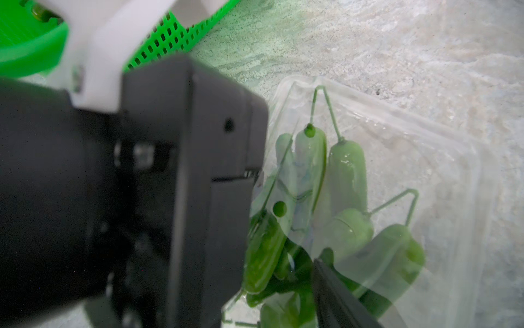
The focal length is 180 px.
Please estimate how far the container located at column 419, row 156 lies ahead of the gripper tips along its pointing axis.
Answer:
0.097 meters
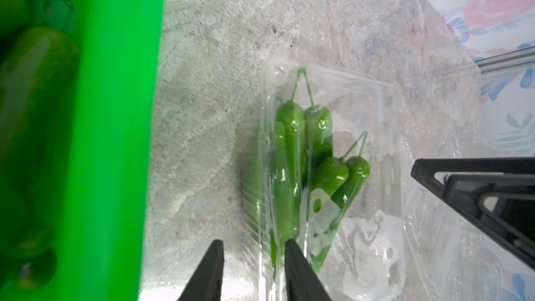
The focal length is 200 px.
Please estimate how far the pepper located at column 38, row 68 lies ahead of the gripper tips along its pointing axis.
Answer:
0.027 meters
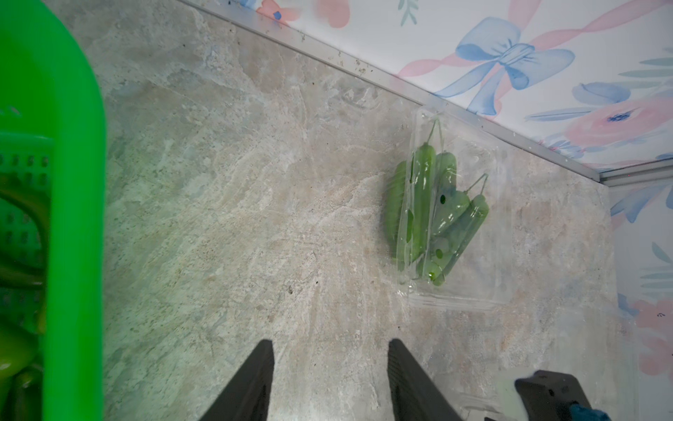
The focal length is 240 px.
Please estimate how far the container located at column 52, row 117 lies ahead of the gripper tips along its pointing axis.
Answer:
0.038 meters
